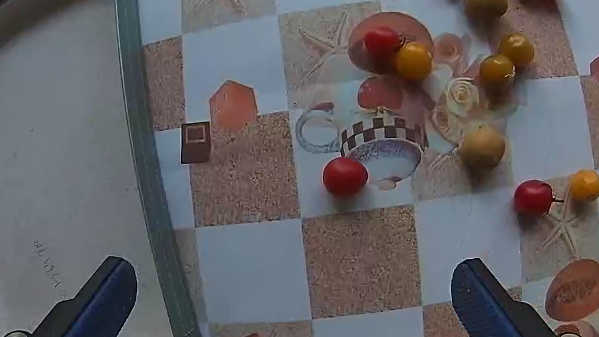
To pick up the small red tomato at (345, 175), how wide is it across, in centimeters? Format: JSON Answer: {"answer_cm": 2.4}
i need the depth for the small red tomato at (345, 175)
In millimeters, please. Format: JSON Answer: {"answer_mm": 204}
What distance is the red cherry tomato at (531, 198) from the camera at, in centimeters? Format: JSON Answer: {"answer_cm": 18.5}
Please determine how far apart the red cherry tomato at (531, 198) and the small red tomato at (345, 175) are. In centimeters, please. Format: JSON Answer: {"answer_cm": 10.9}
